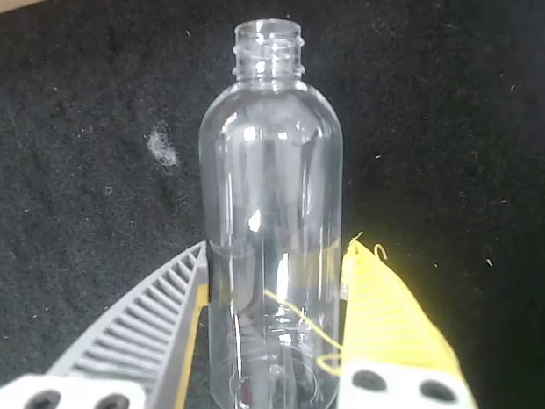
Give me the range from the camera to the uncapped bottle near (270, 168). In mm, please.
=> 106 mm
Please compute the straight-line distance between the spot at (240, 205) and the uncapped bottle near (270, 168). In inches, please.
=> 0.5 in
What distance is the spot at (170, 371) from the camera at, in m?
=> 0.084 m
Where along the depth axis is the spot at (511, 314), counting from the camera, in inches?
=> 5.8 in
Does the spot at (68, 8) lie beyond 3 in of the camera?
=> yes
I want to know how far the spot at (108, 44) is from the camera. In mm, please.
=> 143 mm
